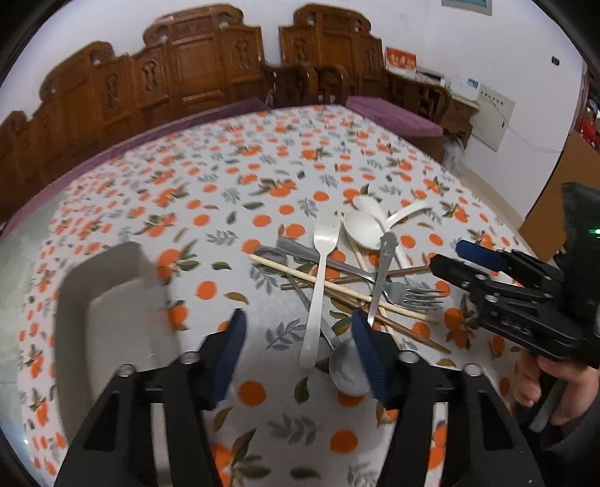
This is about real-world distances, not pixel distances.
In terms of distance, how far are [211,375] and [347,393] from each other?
0.12 m

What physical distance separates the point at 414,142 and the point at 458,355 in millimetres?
998

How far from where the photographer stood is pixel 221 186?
12.37 inches

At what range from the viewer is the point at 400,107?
104.6 centimetres

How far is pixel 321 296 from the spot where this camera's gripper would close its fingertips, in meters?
0.07

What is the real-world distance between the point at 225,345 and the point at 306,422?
11.0cm

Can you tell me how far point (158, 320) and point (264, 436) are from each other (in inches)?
4.76

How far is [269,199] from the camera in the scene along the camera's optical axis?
0.29m

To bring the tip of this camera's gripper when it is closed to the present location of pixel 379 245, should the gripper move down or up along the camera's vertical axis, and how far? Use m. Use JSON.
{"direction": "up", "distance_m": 0.044}

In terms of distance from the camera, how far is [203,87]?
85.3 centimetres

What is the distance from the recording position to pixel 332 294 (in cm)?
20.7

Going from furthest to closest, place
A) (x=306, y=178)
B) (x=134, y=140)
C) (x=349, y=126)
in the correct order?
(x=134, y=140) > (x=349, y=126) > (x=306, y=178)

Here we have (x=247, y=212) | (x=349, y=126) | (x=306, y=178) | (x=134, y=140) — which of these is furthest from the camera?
(x=134, y=140)

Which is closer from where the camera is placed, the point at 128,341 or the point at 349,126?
the point at 128,341

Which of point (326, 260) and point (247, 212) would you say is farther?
point (247, 212)

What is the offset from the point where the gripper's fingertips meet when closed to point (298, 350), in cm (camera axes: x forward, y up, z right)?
(4.6, -4.3, 0.0)

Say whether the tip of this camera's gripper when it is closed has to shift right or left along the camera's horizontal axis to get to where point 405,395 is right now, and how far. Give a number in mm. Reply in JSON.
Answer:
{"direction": "right", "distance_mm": 34}

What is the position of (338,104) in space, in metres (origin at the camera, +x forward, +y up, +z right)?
(0.691, 0.538, 0.139)

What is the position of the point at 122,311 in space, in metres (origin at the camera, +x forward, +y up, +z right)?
(0.183, -0.059, -0.185)

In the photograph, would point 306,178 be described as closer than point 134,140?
Yes

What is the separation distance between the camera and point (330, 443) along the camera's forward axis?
128 millimetres

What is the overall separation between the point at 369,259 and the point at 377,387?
174 millimetres

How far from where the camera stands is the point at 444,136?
92.1cm

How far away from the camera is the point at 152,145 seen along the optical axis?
17.40 inches

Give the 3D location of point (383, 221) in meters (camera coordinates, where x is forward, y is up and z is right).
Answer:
(0.256, 0.039, 0.098)

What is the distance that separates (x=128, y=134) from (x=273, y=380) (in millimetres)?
1278

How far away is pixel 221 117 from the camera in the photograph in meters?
0.84
